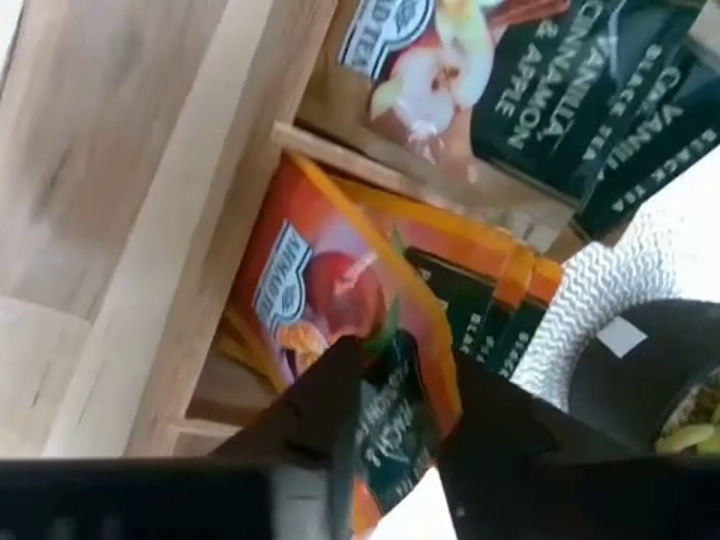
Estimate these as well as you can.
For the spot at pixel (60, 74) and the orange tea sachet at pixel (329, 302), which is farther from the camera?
the spot at pixel (60, 74)
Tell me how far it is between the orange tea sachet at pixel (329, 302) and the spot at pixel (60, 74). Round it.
approx. 10 cm
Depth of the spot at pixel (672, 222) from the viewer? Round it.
approx. 20 cm
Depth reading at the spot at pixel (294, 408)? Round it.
approx. 7 cm
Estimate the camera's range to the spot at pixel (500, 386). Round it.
approx. 8 cm
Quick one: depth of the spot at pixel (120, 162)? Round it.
approx. 14 cm
